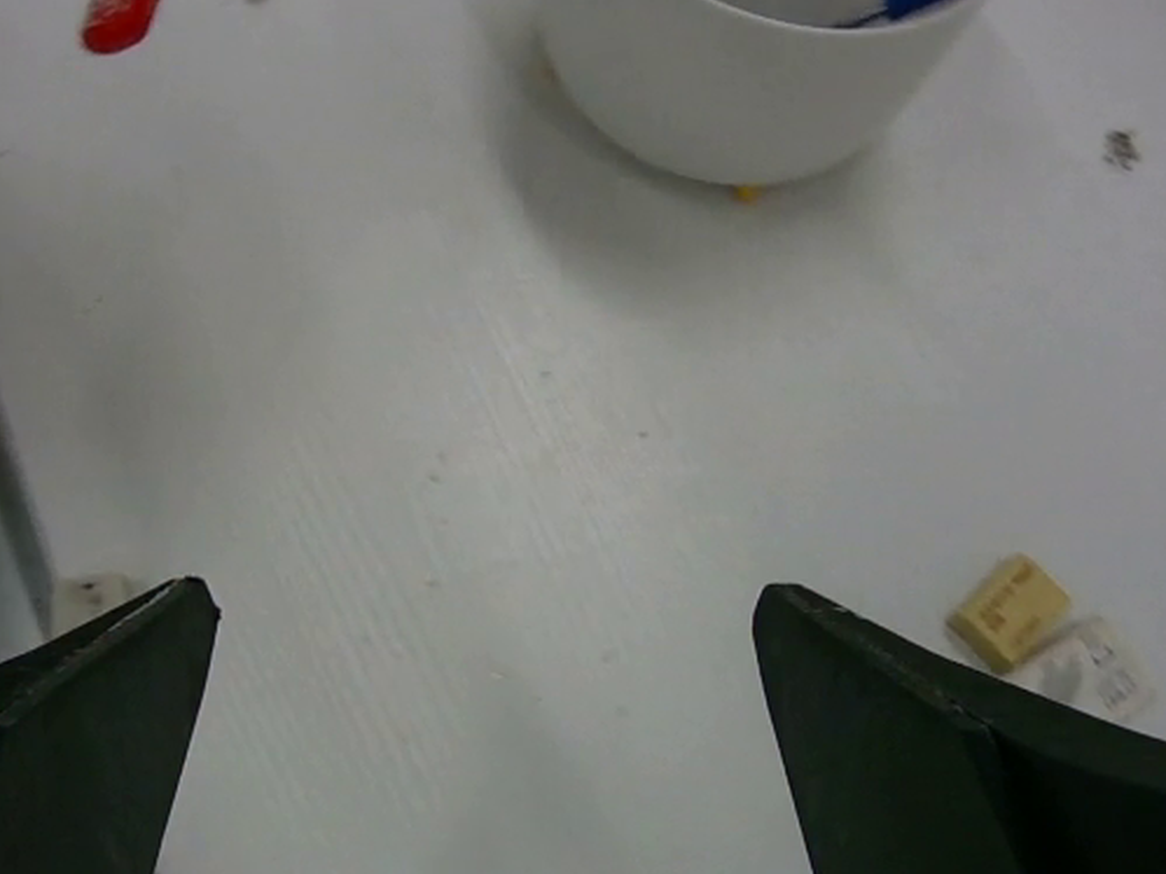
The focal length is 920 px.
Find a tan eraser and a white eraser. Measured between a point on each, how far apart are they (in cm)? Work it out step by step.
Tan eraser: pixel (1017, 604), depth ≈ 29.2 cm
White eraser: pixel (1085, 669), depth ≈ 28.4 cm
Gap across the image ≈ 2.5 cm
Depth gap = 29.2 - 28.4 = 0.8 cm
Straight-line distance = √(gap across the image² + depth gap²) = √(2.5² + 0.8²) = 2.6 cm
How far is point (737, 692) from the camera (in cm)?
28.9
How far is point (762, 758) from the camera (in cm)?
28.3
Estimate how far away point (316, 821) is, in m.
0.268
